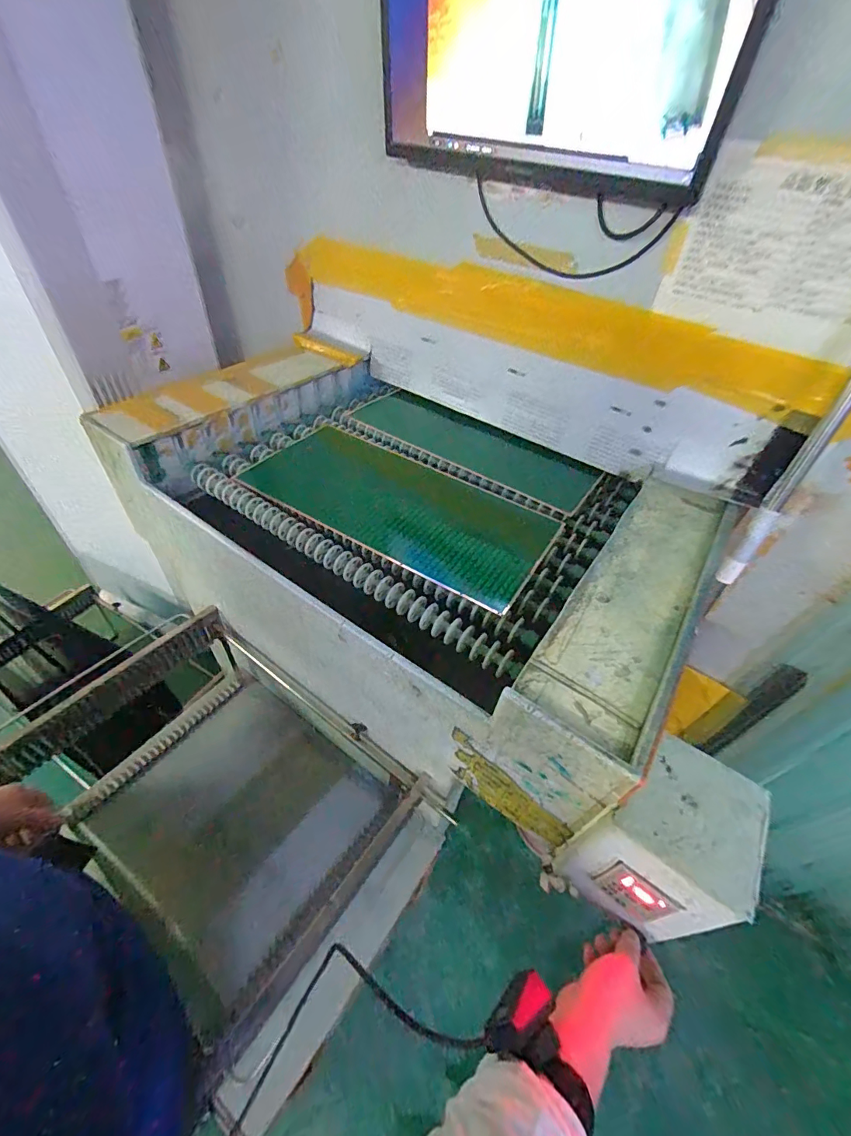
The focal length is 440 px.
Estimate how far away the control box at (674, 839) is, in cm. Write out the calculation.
Opposite edges: (599, 820), (752, 921)
True size ≈ 20.2 cm
Apparent size = sqrt((752 - 599)^2 + (921 - 820)^2) = 183 px
Depth = focal length * true size / apparent size = 440 * 20.2 / 183 = 48.6 cm
